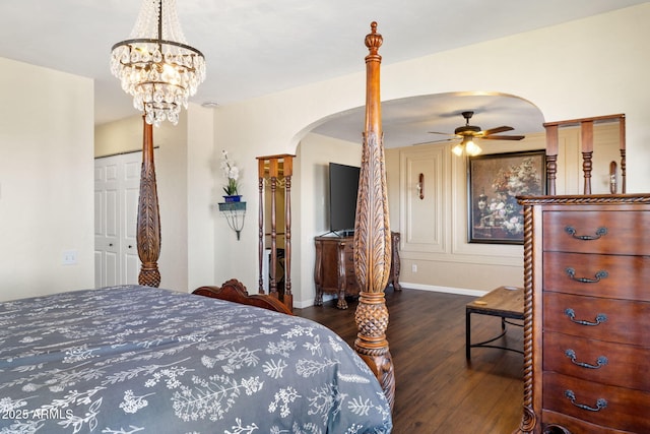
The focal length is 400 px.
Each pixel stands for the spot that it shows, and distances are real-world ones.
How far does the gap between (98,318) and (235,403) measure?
33.9 inches

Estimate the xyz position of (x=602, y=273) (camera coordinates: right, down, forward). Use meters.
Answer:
(1.25, 0.26, 1.81)

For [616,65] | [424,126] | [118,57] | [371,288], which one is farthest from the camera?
[424,126]

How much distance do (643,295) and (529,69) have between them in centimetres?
164

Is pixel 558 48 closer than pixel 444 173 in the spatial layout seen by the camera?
Yes

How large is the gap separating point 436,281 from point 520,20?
4486 millimetres

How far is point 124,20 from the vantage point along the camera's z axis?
256cm

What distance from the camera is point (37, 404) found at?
0.89 m

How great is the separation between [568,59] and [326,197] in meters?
3.61

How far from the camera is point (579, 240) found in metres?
1.88

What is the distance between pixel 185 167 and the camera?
174 inches

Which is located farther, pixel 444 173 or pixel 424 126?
pixel 444 173

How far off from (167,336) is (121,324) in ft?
0.94

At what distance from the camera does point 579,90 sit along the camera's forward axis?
249 cm

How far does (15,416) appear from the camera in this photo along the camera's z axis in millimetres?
856

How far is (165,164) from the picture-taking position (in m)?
4.61

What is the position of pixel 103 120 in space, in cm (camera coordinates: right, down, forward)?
(-285, -124, 516)

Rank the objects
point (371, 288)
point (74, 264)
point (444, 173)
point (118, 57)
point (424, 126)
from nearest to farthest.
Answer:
point (371, 288)
point (118, 57)
point (74, 264)
point (424, 126)
point (444, 173)

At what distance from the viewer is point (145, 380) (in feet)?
3.34

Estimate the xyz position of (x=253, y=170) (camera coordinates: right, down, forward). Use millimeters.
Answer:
(-764, -499, 4293)

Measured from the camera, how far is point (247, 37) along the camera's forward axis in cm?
278

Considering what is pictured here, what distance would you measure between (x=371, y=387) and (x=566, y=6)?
2.41 metres

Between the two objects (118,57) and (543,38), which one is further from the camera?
(543,38)
